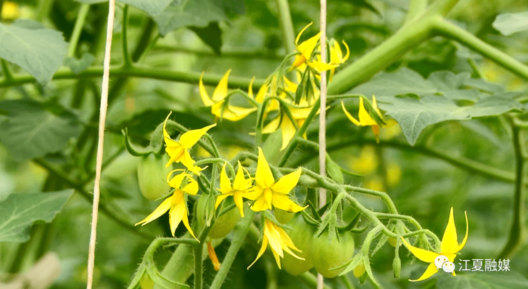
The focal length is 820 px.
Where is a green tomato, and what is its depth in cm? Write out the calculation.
Pixel: (301, 243)
Endpoints: (296, 275), (300, 213)
Size in the image = sqrt((300 - 296)^2 + (275 - 213)^2) = 62 px
True size ≈ 2.5 cm
Distance = focal length * true size / size in the image = 820 * 2.5 / 62 = 33.1 cm
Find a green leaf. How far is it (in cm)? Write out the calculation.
Pixel: (441, 111)
Endpoints: (387, 113), (520, 104)
Size in the image = sqrt((520 - 387)^2 + (113 - 104)^2) = 133 px
True size ≈ 6.2 cm
Distance = focal length * true size / size in the image = 820 * 6.2 / 133 = 38.2 cm
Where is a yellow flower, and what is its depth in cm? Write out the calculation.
Pixel: (445, 249)
Endpoints: (409, 280), (467, 222)
Size in the image = sqrt((467 - 409)^2 + (280 - 222)^2) = 82 px
True size ≈ 3.0 cm
Distance = focal length * true size / size in the image = 820 * 3.0 / 82 = 30.0 cm
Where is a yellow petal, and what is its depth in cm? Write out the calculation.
Pixel: (450, 235)
Endpoints: (448, 252), (452, 207)
Size in the image = sqrt((452 - 448)^2 + (252 - 207)^2) = 45 px
True size ≈ 1.6 cm
Distance = focal length * true size / size in the image = 820 * 1.6 / 45 = 29.2 cm
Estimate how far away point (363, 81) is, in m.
0.436
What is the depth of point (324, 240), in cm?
31.1
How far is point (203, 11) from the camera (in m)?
0.457
